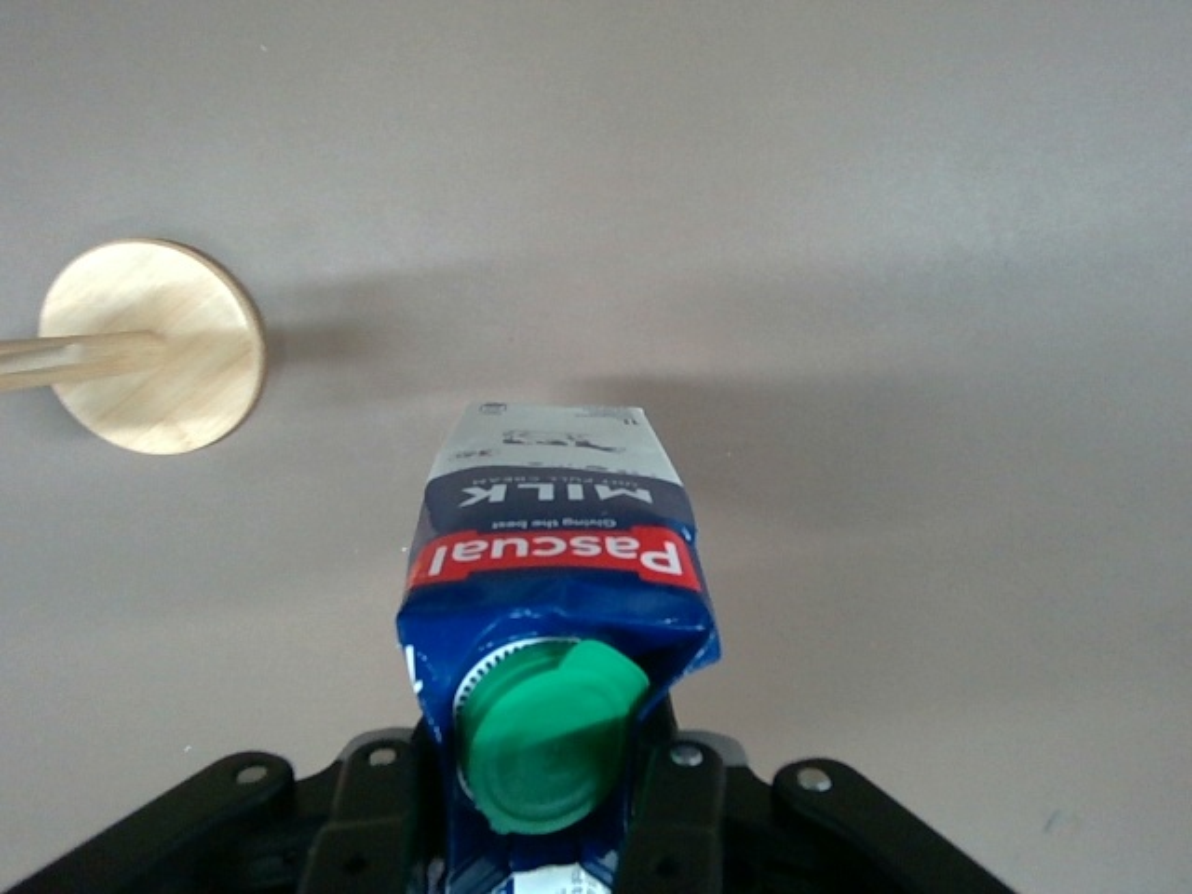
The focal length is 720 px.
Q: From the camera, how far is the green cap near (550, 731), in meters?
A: 0.119 meters
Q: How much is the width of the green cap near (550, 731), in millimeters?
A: 28 millimeters
